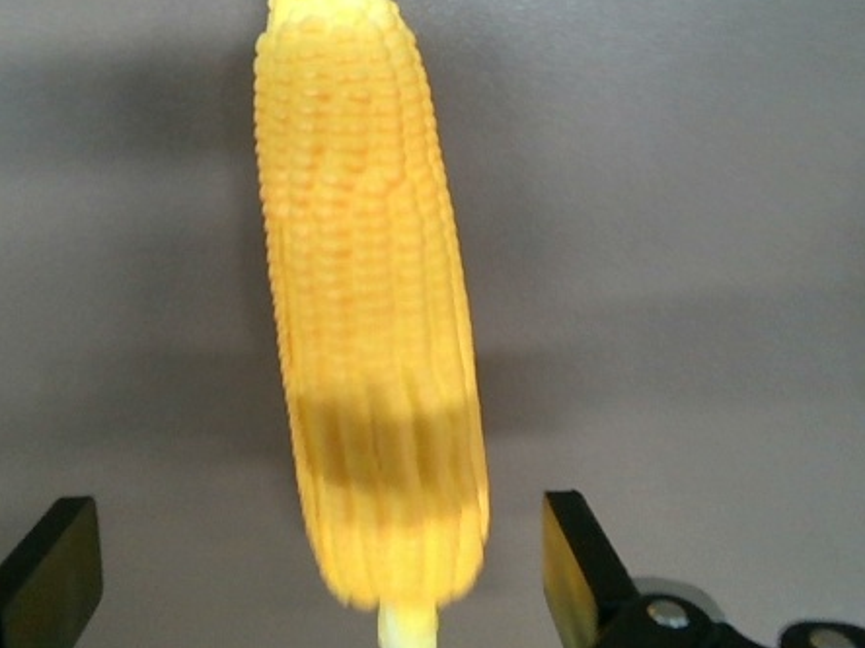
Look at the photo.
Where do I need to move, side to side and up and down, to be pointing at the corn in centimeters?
0.9 centimeters right, then 5.1 centimeters up
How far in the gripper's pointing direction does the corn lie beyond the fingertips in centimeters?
0.9 centimeters
